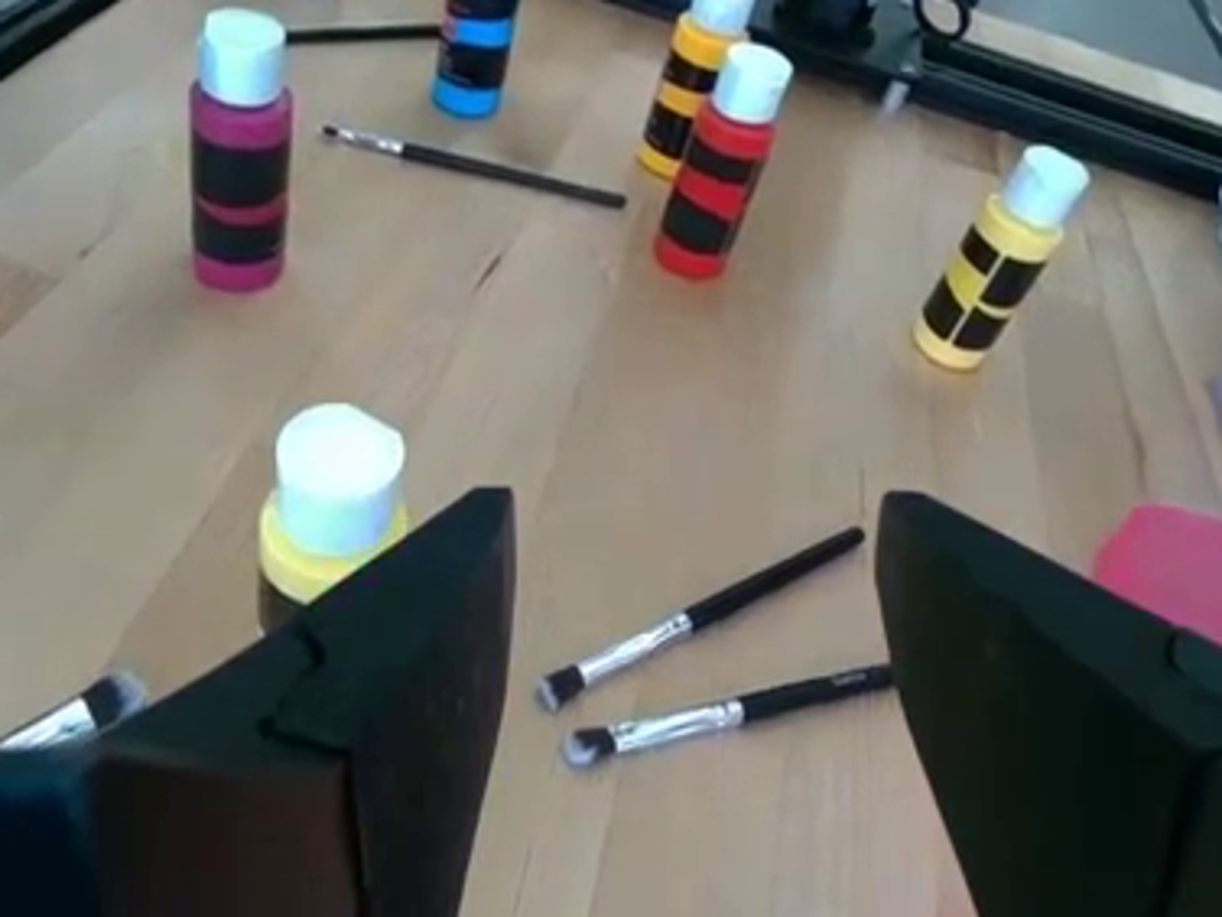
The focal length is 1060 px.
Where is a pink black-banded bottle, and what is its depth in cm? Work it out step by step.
Location: (242, 147)
Opposite edges: (240, 8), (240, 291)
Span in the image = 291 - 8 = 283 px
Real span ≈ 10.2 cm
Distance = focal length · real span / span in the image = 1060 · 10.2 / 283 = 38.2 cm
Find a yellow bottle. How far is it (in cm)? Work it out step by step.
Location: (333, 502)
Opposite edges: (261, 517), (404, 517)
Span in the image = 404 - 261 = 143 px
Real span ≈ 3.1 cm
Distance = focal length · real span / span in the image = 1060 · 3.1 / 143 = 23.0 cm
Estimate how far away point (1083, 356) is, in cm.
49.5
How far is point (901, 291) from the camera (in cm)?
50.1
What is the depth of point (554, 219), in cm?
47.6
